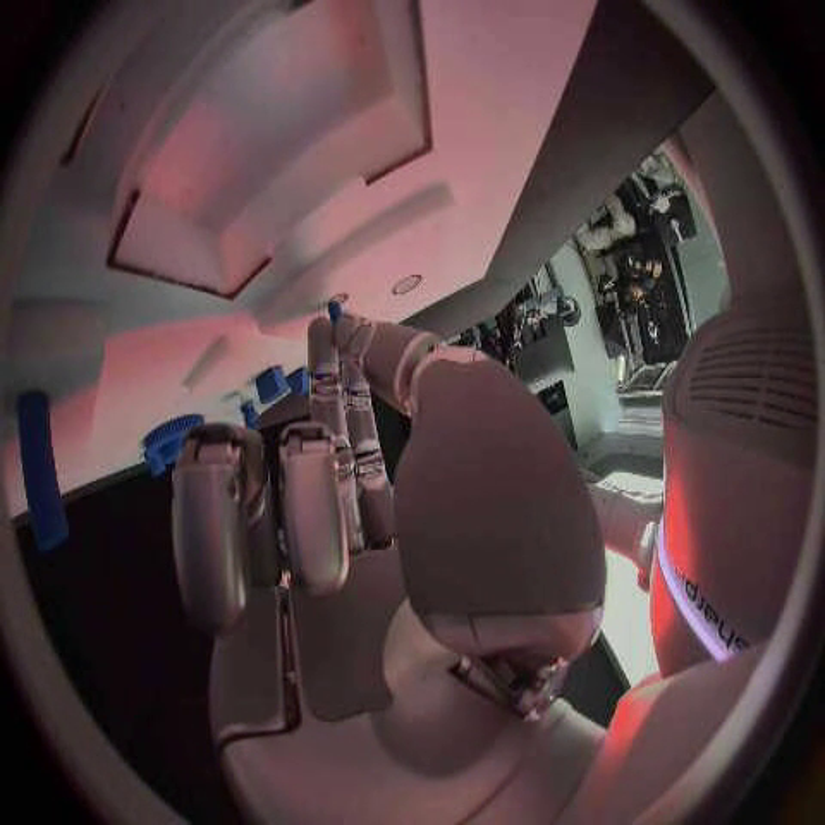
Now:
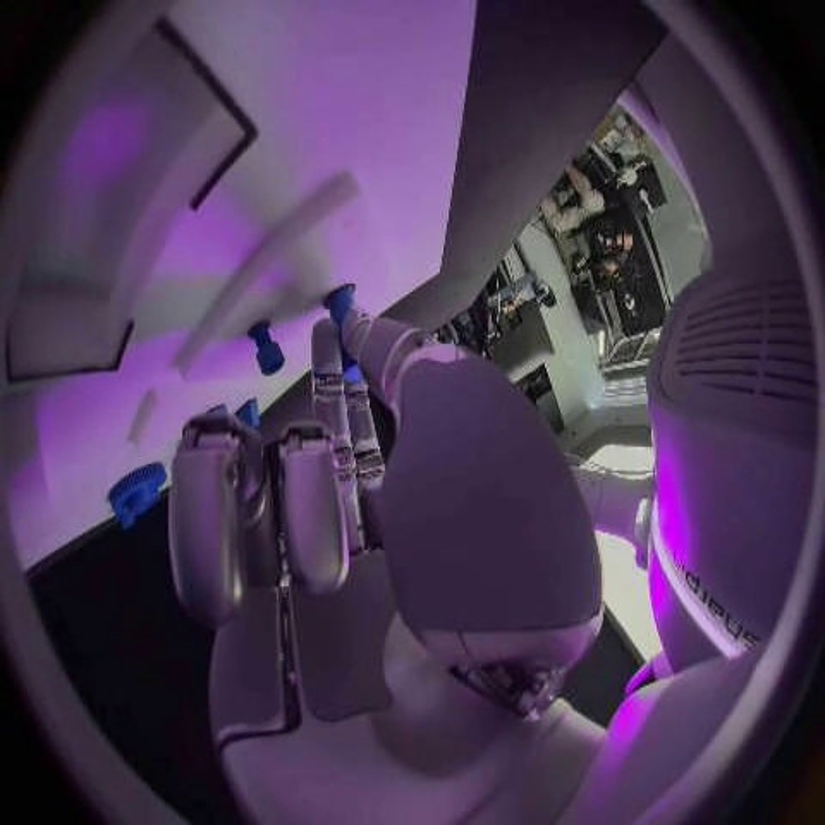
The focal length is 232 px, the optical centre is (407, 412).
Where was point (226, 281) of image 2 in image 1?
[333, 246]
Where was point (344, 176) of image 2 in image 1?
[446, 183]
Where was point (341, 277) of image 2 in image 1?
[413, 266]
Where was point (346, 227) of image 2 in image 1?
[432, 225]
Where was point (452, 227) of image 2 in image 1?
[505, 239]
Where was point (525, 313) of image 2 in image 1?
[548, 327]
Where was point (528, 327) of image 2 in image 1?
[551, 341]
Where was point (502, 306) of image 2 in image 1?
[527, 317]
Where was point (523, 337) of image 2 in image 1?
[544, 351]
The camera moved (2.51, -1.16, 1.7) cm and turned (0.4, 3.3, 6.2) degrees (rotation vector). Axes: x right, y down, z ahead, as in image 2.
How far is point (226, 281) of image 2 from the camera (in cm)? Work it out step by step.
In image 1: (333, 246)
Lens distortion: too large to triangulate
Depth by eye ~ 6.3 cm
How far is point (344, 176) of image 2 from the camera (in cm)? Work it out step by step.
In image 1: (446, 183)
Lens distortion: too large to triangulate
Depth by eye ~ 6.3 cm
